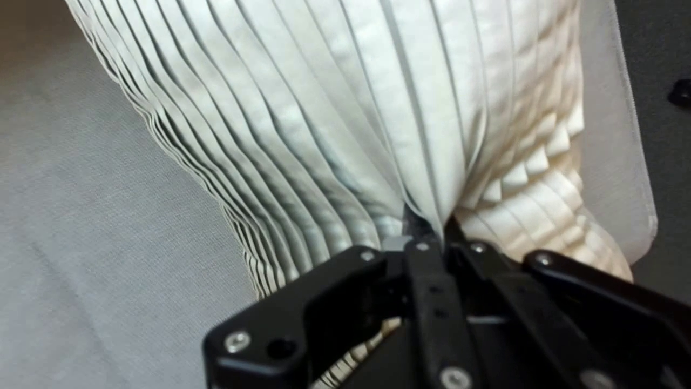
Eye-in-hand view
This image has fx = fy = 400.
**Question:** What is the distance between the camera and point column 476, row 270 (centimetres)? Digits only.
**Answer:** 11.4

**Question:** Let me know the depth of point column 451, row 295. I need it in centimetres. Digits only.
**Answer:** 9.6

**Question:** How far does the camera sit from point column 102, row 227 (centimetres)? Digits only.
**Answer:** 37.3

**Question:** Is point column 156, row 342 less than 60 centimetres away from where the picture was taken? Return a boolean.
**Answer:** true

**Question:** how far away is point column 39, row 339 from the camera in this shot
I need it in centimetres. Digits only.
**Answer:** 37.7

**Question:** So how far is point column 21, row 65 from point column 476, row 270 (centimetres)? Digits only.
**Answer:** 40.1

